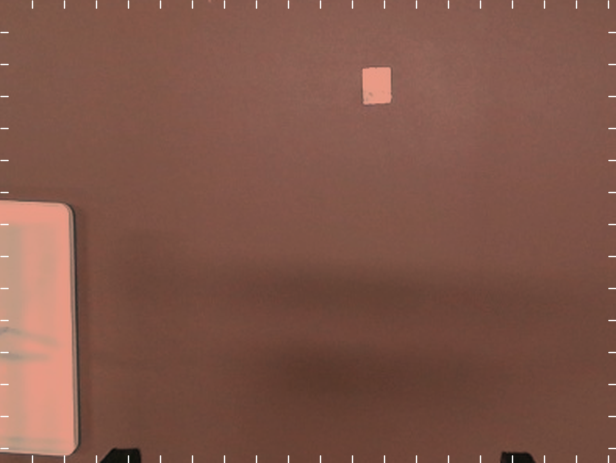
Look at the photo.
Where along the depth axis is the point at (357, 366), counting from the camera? 55.3 cm
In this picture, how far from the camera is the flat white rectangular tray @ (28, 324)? 58.5 cm
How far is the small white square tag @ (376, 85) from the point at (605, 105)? 19.8 cm
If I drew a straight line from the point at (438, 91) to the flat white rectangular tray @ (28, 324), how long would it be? 43.1 cm
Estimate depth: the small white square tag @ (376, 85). 52.3 cm
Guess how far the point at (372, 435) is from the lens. 55.9 cm
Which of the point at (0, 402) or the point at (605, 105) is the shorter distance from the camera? the point at (605, 105)
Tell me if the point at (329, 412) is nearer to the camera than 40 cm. no
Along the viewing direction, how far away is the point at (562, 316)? 52.3 cm
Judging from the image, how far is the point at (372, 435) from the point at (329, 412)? 4.6 cm
